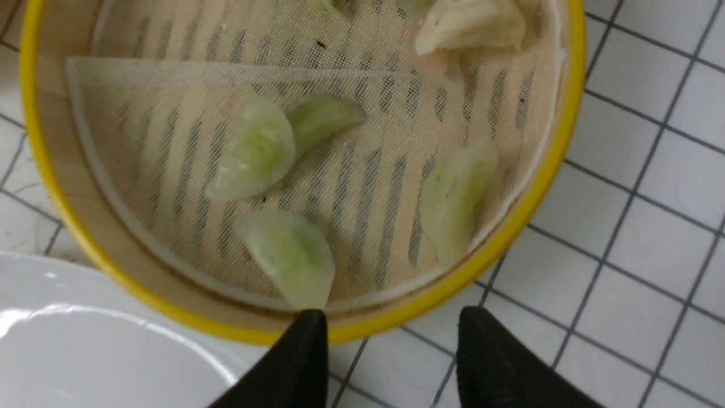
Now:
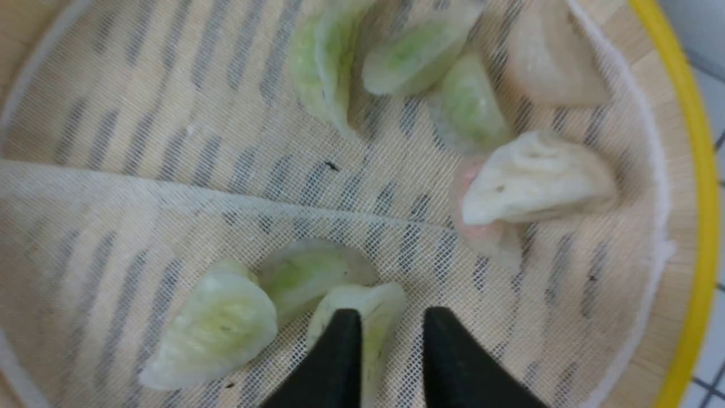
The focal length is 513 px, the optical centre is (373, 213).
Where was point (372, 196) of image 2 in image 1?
[356, 56]
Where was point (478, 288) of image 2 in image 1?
[439, 115]
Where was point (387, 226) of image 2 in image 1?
[370, 78]
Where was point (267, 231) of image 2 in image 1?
[284, 92]
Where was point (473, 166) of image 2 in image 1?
[422, 19]
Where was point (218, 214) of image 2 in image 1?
[249, 83]
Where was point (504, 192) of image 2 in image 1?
[439, 24]
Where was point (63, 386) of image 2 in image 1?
[153, 212]
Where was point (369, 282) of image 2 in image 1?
[359, 121]
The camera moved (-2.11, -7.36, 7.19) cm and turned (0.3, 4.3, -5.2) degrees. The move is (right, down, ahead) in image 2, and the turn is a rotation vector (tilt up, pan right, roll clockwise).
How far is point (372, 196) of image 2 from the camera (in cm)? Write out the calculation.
Same point in image 1: (356, 56)
Lens distortion: small
With the camera's turn undone = (356, 56) rotated by (-0.3, -4.3, 5.2) degrees = (332, 56)
Disparity in y = 56 - 196 = -140 px
Pixels from centre = 56 - 213 = -157 px
Depth = (focal length * move down - pixels from centre * move ahead) / disparity = (513 * (-7.36) - (-157) * 7.19) / (-140) = (-3775.68 - (-1128.83)) / (-140) = -2646.85 / (-140) = 18.9 cm
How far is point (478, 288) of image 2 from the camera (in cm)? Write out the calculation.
Same point in image 1: (439, 115)
Lens distortion: small
With the camera's turn undone = (439, 115) rotated by (-0.3, -4.3, 5.2) degrees = (409, 123)
Disparity in y = 123 - 288 = -165 px
Pixels from centre = 123 - 213 = -90 px
Depth = (focal length * move down - pixels from centre * move ahead) / disparity = (513 * (-7.36) - (-90) * 7.19) / (-165) = (-3775.68 - (-647.1)) / (-165) = -3128.58 / (-165) = 19.0 cm
